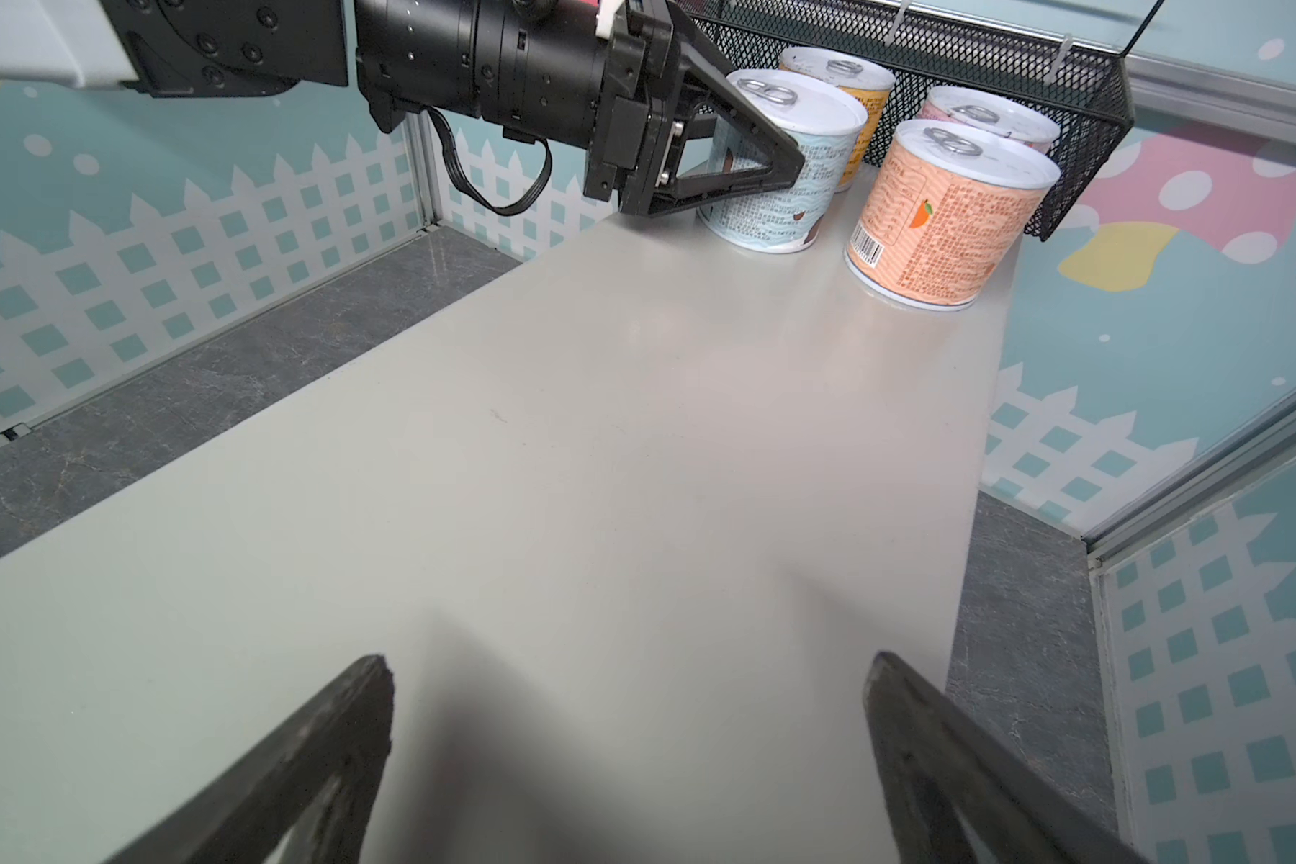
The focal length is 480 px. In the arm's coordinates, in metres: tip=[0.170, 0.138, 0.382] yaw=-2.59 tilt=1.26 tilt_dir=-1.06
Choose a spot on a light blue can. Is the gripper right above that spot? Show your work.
Light blue can: at (772, 220)
Where the gripper would land: (609, 729)
Gap right in the picture ≈ 0.083 m
Gap up in the picture ≈ 0.226 m
Picture right, in the arm's axes = (cos(yaw), sin(yaw)) = (cos(-2.59), sin(-2.59)) = (-0.852, -0.524)
Picture up, in the arm's axes = (-sin(yaw), cos(yaw)) = (0.524, -0.852)
Move = gap right × picture right + gap up × picture up = 0.083 × (-0.852, -0.524) + 0.226 × (0.524, -0.852) = (0.048, -0.236) m
Goal = tip + move = (0.170, 0.138) + (0.048, -0.236) = (0.218, -0.098) m
Distance to move = √(0.048² + (-0.236)²) = 0.241 m
Lined up (within 0.02 m)? 0.241 ≥ 0.02, so no
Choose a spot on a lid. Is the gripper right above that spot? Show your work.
Lid: at (959, 148)
Where the gripper would land: (609, 729)
Gap right in the picture ≈ 0.165 m
Gap up in the picture ≈ 0.226 m
Picture right, in the arm's axes = (cos(yaw), sin(yaw)) = (cos(-2.59), sin(-2.59)) = (-0.852, -0.524)
Picture up, in the arm's axes = (-sin(yaw), cos(yaw)) = (0.524, -0.852)
Move = gap right × picture right + gap up × picture up = 0.165 × (-0.852, -0.524) + 0.226 × (0.524, -0.852) = (-0.022, -0.279) m
Goal = tip + move = (0.170, 0.138) + (-0.022, -0.279) = (0.148, -0.141) m
Distance to move = √((-0.022)² + (-0.279)²) = 0.280 m
Lined up (within 0.02 m)? 0.280 ≥ 0.02, so no
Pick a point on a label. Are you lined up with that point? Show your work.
Label: at (939, 223)
Where the gripper would land: (609, 729)
Gap right in the picture ≈ 0.149 m
Gap up in the picture ≈ 0.189 m
Picture right, in the arm's axes = (cos(yaw), sin(yaw)) = (cos(-2.59), sin(-2.59)) = (-0.852, -0.524)
Picture up, in the arm's axes = (-sin(yaw), cos(yaw)) = (0.524, -0.852)
Move = gap right × picture right + gap up × picture up = 0.149 × (-0.852, -0.524) + 0.189 × (0.524, -0.852) = (-0.028, -0.239) m
Goal = tip + move = (0.170, 0.138) + (-0.028, -0.239) = (0.142, -0.101) m
Distance to move = √((-0.028)² + (-0.239)²) = 0.241 m
Lined up (within 0.02 m)? 0.241 ≥ 0.02, so no
